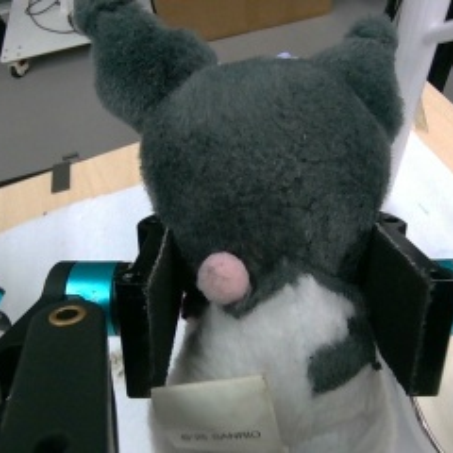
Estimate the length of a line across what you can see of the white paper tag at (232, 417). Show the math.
Physical span: about 2.1 cm
Endpoints: (162, 426), (275, 413)
Span in pixels = sqrt((275 - 162)^2 + (426 - 413)^2) = 114 px
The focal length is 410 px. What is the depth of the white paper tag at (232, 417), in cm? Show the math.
Depth = focal length * physical span / span in pixels = 410 * 2.1 / 114 = 7.6 cm
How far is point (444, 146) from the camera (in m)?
0.403
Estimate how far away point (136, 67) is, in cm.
9.4
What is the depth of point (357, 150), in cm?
8.6
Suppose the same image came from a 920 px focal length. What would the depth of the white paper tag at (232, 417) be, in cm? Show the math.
Depth = focal length * physical span / span in pixels = 920 * 2.1 / 114 = 16.9 cm
